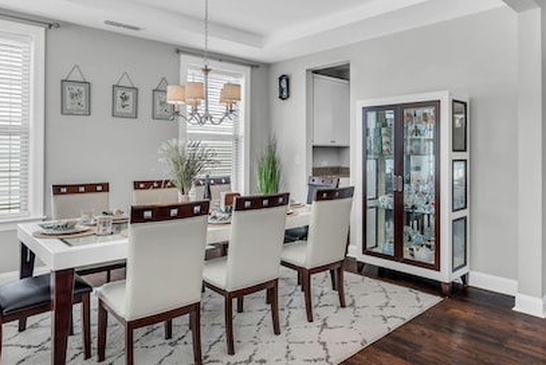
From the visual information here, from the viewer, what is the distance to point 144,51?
4.70 m

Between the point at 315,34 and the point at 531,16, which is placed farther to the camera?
the point at 315,34

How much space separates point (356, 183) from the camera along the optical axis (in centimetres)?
452

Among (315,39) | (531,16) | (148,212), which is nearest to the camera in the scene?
(148,212)

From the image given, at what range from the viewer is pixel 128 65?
4597mm

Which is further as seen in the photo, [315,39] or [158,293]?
[315,39]

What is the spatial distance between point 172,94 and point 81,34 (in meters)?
1.70

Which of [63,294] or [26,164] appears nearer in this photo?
[63,294]

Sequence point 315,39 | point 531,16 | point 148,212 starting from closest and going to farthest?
1. point 148,212
2. point 531,16
3. point 315,39

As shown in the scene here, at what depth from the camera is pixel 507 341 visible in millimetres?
2737

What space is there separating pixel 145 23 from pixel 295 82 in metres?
2.04

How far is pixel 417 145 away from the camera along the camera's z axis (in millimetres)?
3798

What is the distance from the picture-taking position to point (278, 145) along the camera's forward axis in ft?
19.0

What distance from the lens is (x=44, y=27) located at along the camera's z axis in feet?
13.3

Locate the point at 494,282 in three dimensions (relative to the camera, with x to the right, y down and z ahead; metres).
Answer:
(1.96, 0.88, 3.65)

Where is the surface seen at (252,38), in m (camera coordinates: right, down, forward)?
(-0.24, -1.76, 5.01)

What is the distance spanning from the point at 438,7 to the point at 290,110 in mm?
2441

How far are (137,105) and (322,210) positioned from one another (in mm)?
2672

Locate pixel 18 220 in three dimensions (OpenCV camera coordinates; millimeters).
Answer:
(-2330, 332, 4124)

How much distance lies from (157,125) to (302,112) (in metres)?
1.79

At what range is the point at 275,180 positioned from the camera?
558 centimetres

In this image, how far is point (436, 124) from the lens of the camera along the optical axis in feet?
11.5

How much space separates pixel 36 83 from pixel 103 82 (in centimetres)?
61
